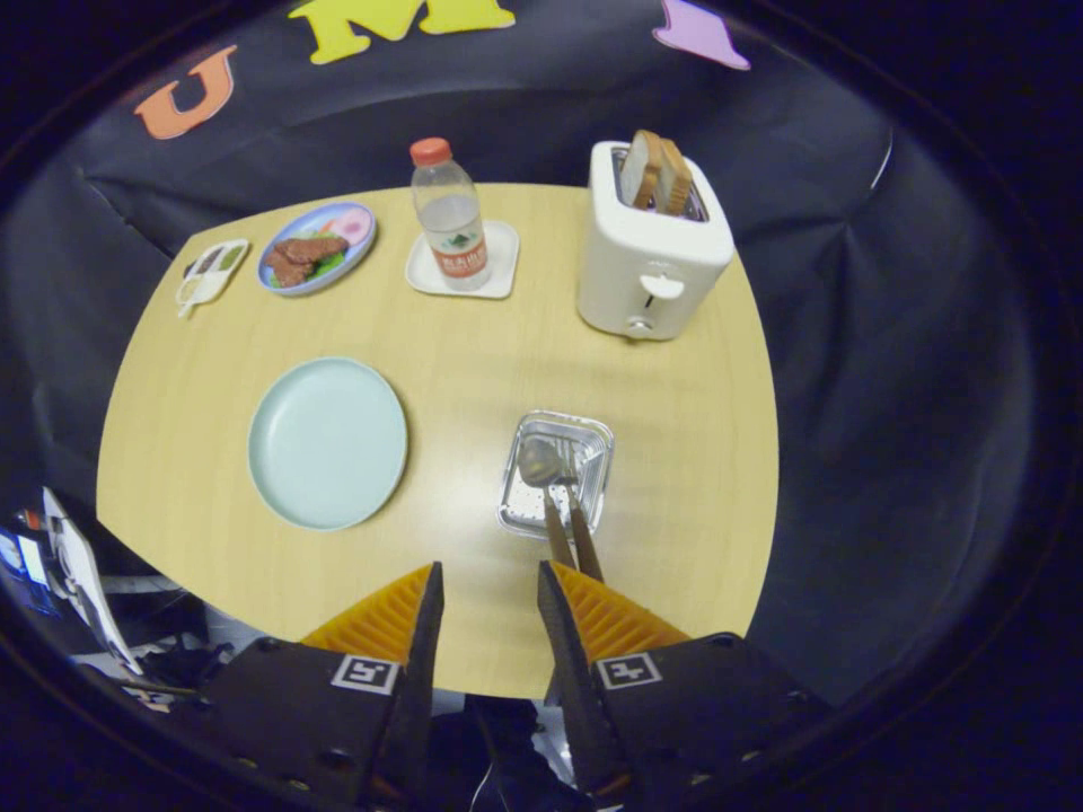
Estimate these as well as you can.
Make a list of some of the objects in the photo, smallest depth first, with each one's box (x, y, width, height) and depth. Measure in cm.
- bread slice: [654, 139, 39, 76], 21.9 cm
- bread slice: [618, 130, 45, 79], 23.1 cm
- white toaster: [578, 141, 156, 200], 25.8 cm
- plastic water bottle: [410, 138, 81, 153], 26.0 cm
- light blue plate: [248, 358, 159, 173], 37.2 cm
- brown meat: [264, 249, 50, 39], 42.3 cm
- white square plate: [405, 220, 114, 79], 42.5 cm
- brown meat: [275, 237, 74, 28], 42.7 cm
- blue oval plate: [257, 202, 120, 95], 45.3 cm

